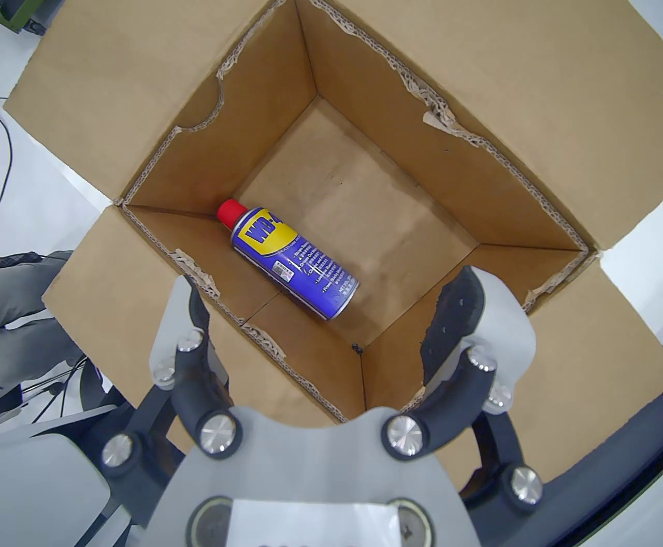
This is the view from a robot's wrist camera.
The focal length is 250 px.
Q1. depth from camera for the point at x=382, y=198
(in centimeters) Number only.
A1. 32.4

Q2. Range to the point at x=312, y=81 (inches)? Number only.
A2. 11.1

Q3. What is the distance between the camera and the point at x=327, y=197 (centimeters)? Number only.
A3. 33.1

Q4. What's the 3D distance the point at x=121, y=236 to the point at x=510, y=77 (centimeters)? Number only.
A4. 31.0

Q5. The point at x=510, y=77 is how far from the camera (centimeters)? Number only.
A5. 14.7

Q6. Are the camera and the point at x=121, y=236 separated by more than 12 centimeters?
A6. yes

